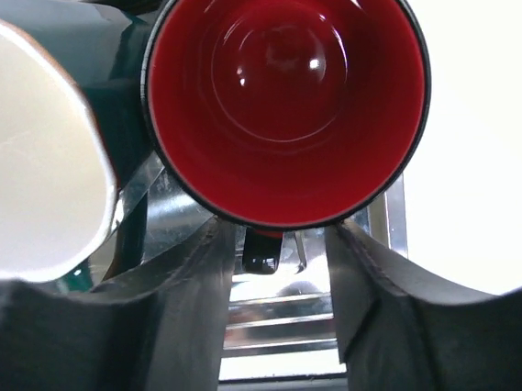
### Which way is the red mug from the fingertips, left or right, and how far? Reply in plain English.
To line the gripper up with the red mug, it needs to move 0.2 centimeters to the right.

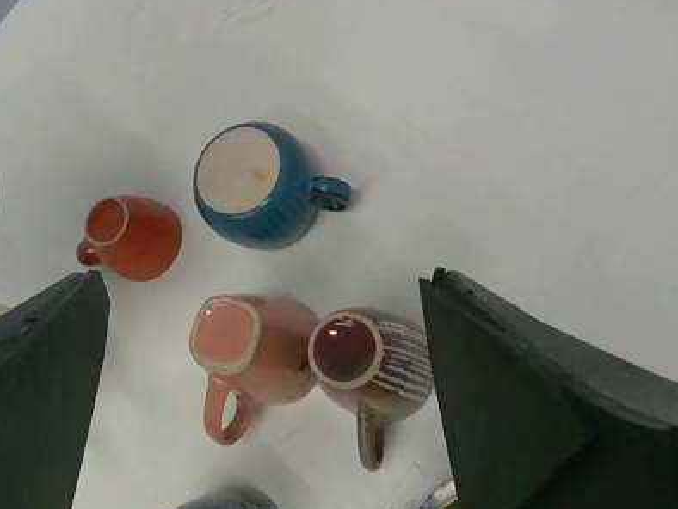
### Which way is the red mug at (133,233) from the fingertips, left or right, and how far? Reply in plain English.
To line the gripper up with the red mug at (133,233), it needs to move 9.7 centimeters to the left.

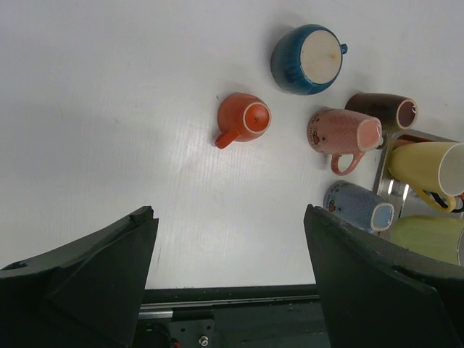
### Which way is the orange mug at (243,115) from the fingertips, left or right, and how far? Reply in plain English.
To line the gripper up with the orange mug at (243,115), it needs to move 1.3 centimeters to the right.

